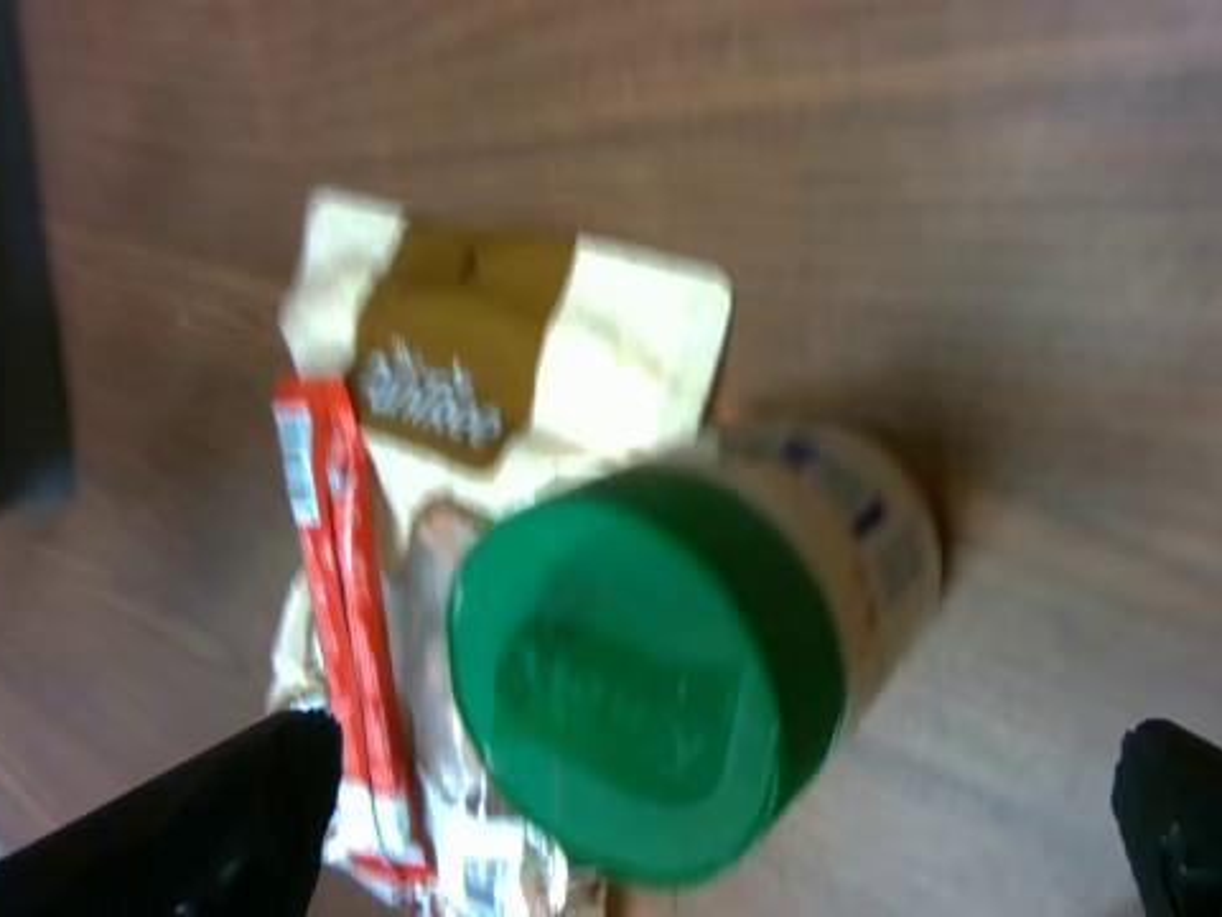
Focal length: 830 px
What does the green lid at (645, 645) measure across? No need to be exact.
approx. 6 cm

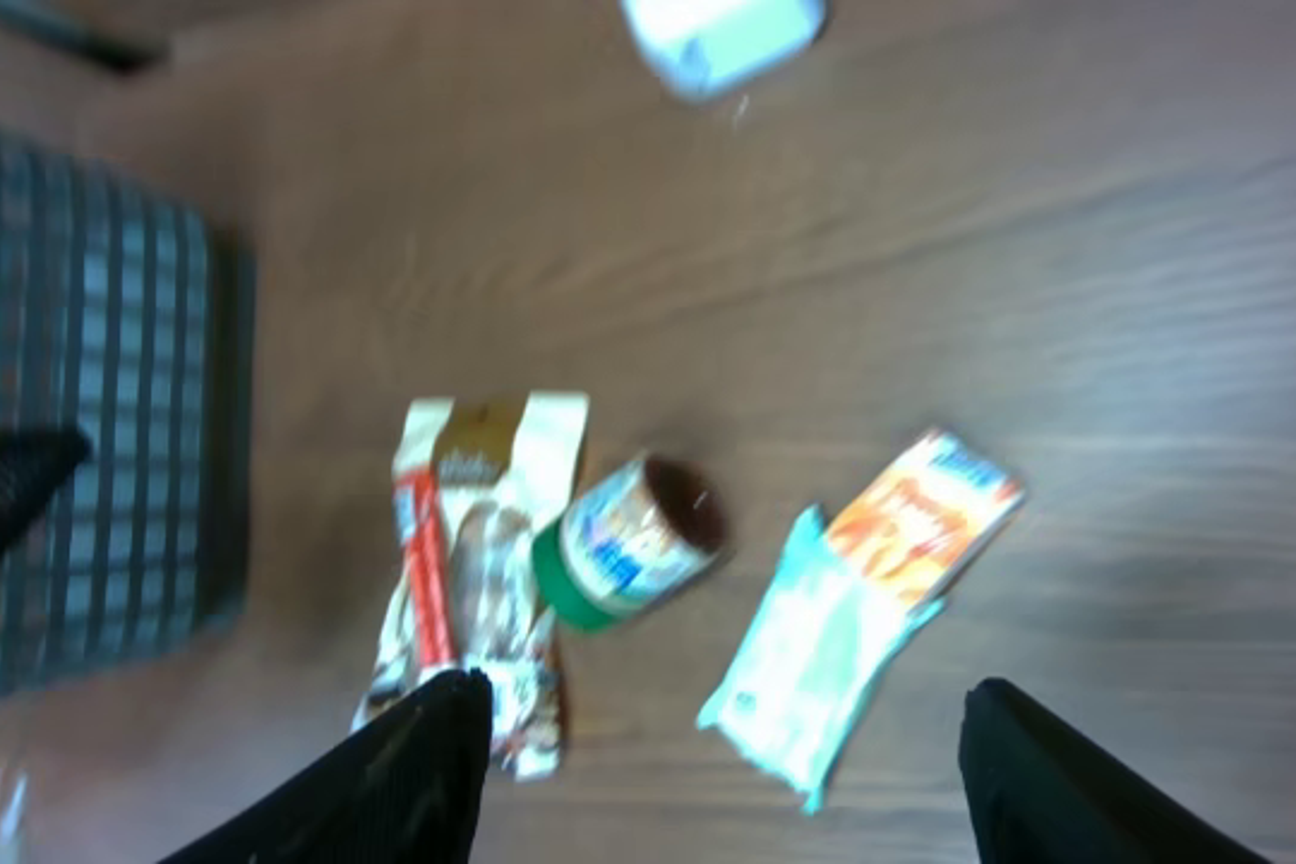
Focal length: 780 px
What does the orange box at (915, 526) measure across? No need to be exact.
approx. 5 cm

